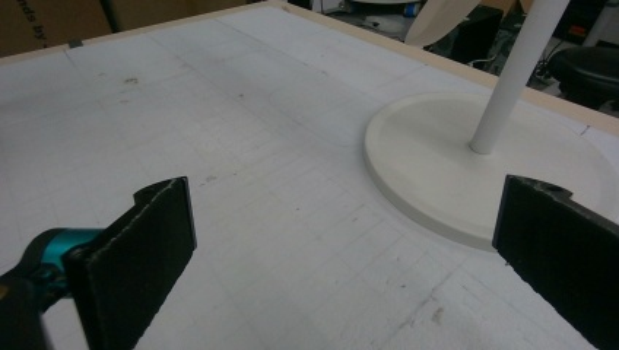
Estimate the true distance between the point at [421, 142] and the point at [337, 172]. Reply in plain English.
Around 8.4 cm.
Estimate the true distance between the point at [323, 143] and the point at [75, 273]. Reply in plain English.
Around 26.6 cm.
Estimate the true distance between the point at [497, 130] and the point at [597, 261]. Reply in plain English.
Around 22.9 cm.
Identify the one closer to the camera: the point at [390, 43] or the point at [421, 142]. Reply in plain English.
The point at [421, 142], it seems.
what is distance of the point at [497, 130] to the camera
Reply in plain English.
26.2 cm from the camera.
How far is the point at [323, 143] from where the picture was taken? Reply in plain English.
Looks like 30.9 cm.
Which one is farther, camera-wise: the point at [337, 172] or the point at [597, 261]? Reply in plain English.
The more distant is the point at [337, 172].
